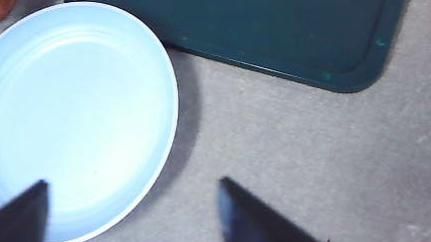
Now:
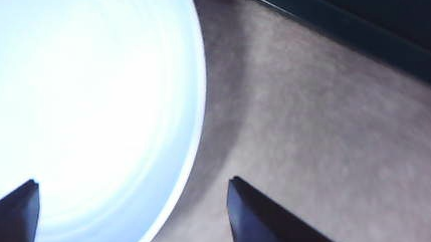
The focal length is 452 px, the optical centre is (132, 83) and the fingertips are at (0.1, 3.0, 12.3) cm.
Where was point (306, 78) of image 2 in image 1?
[231, 88]
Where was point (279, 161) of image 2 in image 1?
[224, 134]
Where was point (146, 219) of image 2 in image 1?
[143, 184]
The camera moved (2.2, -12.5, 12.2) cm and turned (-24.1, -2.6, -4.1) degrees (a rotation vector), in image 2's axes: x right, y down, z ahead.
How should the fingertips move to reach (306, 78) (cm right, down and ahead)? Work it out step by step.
In image 1: (231, 88)
Lens distortion: small
Without the rotation = (231, 88) rotated by (24.1, 2.6, 4.1) degrees = (269, -105)
Disparity in y = -105 − 78 = -183 px
Pixels from centre = -105 − 83 = -188 px
Depth = (focal length × move down − pixels from centre × move ahead) ÷ disparity = (452 × (-12.5) − (-188) × 12.2) ÷ (-183) = (-5650 − (-2293.6)) ÷ (-183) = -3356.4 ÷ (-183) = 18.3 cm
Right of the camera = (x − centre x) × depth ÷ focal length = (306 − 132) × 18.3 ÷ 452 = 7.0 cm
Down from the camera = (y − centre y) × depth ÷ focal length = (78 − 83) × 18.3 ÷ 452 = -0.2 cm
Offset = (right, down, depth) − fingertips = (7.0, -0.2, 18.3) − (0.1, 3.0, 12.3) = (6.9, -3.2, 6.0) cm
Would closing now pinch that exact spot? no
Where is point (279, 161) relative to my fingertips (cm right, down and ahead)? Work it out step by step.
In image 1: (224, 134)
Lens distortion: small
Without the rotation = (224, 134) rotated by (24.1, 2.6, 4.1) degrees = (253, -53)
Disparity in y = -53 − 161 = -214 px
Pixels from centre = -53 − 83 = -136 px
Depth = (focal length × move down − pixels from centre × move ahead) ÷ disparity = (452 × (-12.5) − (-136) × 12.2) ÷ (-214) = (-5650 − (-1659.2)) ÷ (-214) = -3990.8 ÷ (-214) = 18.6 cm
Right of the camera = (x − centre x) × depth ÷ focal length = (279 − 132) × 18.6 ÷ 452 = 6.0 cm
Down from the camera = (y − centre y) × depth ÷ focal length = (161 − 83) × 18.6 ÷ 452 = 3.2 cm
Offset = (right, down, depth) − fingertips = (6.0, 3.2, 18.6) − (0.1, 3.0, 12.3) = (5.9, 0.2, 6.3) cm
Would closing now pinch that exact spot? no
